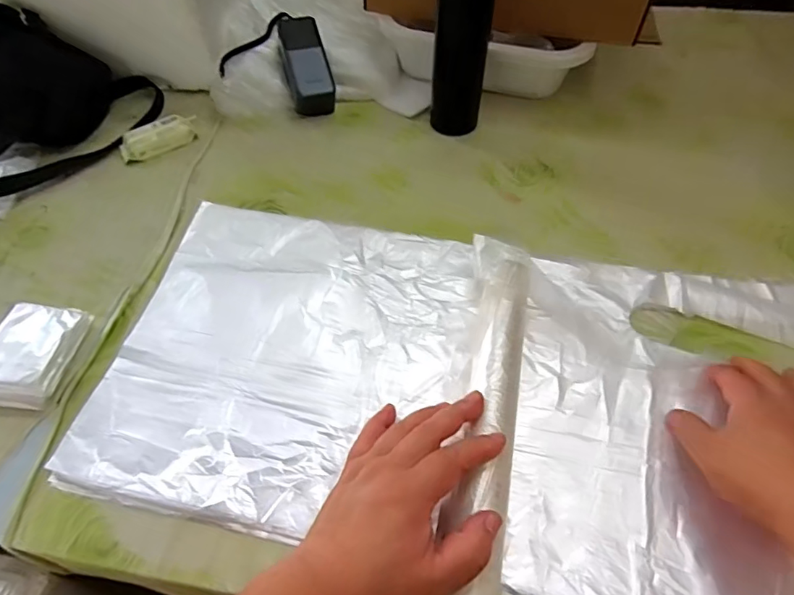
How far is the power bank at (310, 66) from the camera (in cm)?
69.3
